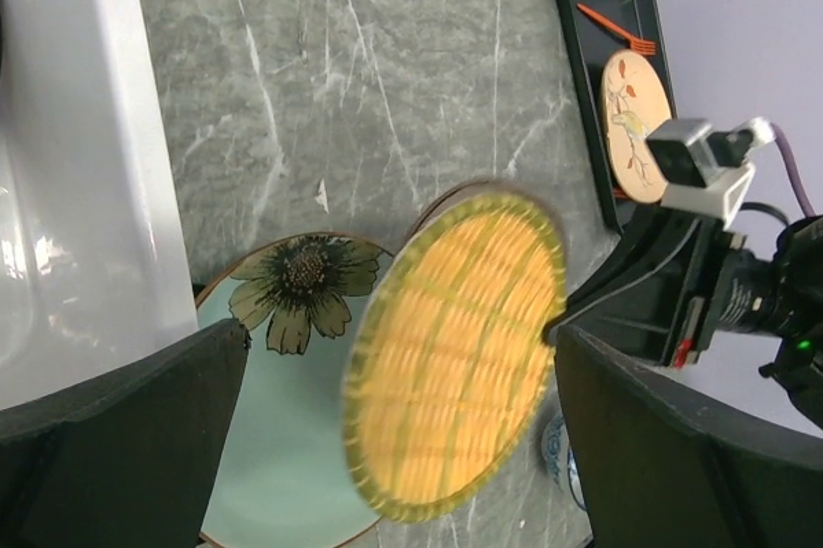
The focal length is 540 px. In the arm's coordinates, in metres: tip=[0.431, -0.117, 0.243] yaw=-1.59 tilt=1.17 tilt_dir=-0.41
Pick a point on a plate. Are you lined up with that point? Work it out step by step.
Plate: pixel (287, 504)
Spot straight below the gripper: (153, 336)
Offset right in the picture: about 0.070 m
Offset up in the picture: about -0.099 m
Picture right, in the arm's axes = (cos(yaw), sin(yaw)) = (cos(-1.59), sin(-1.59)) = (-0.019, -1.000)
Picture up, in the arm's axes = (-sin(yaw), cos(yaw)) = (1.000, -0.019)
Move = offset right * picture right + offset up * picture up = 0.070 * (-0.019, -1.000) + (-0.099) * (1.000, -0.019) = (-0.100, -0.068) m
Target = tip + move = (0.431, -0.117) + (-0.100, -0.068) = (0.331, -0.185) m
Distance to move = sqrt((-0.100)^2 + (-0.068)^2) = 0.121 m
Lined up (within 0.02 m)? 0.121 >= 0.02, so no
